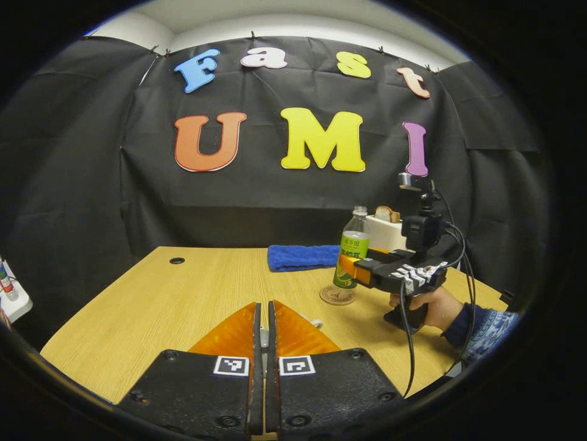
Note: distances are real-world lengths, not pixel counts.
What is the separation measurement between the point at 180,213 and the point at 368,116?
36.13 inches

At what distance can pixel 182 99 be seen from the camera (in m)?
0.630

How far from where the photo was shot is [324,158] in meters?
0.708

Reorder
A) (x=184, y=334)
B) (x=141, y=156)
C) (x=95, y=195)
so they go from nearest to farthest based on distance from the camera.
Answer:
(x=184, y=334) < (x=95, y=195) < (x=141, y=156)

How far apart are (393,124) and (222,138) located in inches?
29.34

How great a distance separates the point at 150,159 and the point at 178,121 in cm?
22.8

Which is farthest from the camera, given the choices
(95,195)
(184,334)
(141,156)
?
(141,156)

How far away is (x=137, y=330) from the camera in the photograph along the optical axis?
0.681ft

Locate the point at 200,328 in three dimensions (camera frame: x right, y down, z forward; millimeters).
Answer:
(-155, 219, 267)

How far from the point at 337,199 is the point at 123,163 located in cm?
92.8

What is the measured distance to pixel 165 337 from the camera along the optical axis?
218mm

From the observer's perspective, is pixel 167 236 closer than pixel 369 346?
No

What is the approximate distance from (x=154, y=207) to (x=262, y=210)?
0.466 metres

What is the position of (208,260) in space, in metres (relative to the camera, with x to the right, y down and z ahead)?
(-0.273, 0.149, 0.581)

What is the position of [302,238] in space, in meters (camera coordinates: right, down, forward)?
(0.037, 0.078, 0.745)

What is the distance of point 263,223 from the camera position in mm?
718

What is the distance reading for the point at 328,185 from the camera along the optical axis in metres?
0.722

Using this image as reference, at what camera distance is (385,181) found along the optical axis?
0.730 m

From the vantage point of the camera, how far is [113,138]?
494 millimetres

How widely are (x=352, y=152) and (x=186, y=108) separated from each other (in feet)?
2.456

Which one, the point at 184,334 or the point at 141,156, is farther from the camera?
the point at 141,156

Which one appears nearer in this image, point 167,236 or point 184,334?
point 184,334

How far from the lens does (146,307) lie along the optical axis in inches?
11.11
